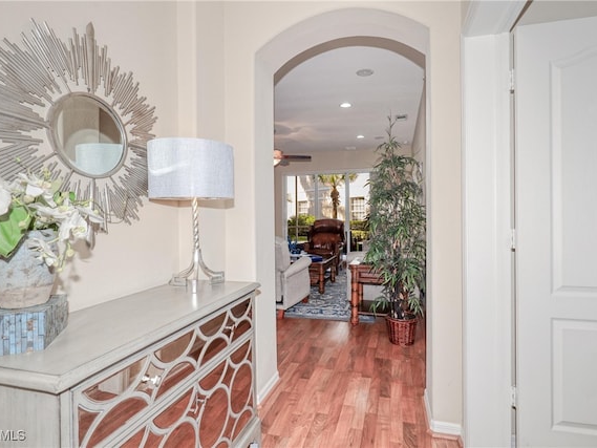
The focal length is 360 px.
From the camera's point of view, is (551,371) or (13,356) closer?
(13,356)

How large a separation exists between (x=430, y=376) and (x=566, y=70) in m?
1.76

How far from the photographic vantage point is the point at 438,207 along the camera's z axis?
2.06 metres

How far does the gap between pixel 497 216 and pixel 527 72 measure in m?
0.71

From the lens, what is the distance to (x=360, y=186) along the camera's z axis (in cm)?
928

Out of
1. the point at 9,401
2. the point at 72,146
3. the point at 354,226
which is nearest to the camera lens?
the point at 9,401

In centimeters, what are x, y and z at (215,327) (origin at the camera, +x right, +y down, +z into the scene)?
(-35, 43, 150)

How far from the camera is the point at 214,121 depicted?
2240mm

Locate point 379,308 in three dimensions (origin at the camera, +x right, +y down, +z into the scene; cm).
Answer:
(98, 104, 446)

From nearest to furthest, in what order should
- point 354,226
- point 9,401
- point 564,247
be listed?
point 9,401, point 564,247, point 354,226

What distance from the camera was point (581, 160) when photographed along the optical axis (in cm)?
173

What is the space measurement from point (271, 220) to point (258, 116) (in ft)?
2.43

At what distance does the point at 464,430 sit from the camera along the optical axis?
1.94 metres

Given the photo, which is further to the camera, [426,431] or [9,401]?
[426,431]

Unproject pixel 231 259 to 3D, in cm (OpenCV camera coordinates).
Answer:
(-44, 23, 238)

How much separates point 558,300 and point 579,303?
82 millimetres

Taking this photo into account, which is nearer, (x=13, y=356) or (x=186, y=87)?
(x=13, y=356)

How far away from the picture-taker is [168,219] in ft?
6.54

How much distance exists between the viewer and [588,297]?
5.64ft

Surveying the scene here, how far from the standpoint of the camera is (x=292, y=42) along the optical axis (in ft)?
7.98

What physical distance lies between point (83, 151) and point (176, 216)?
2.25 feet

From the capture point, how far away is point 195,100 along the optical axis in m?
2.06

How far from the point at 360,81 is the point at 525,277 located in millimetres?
3076
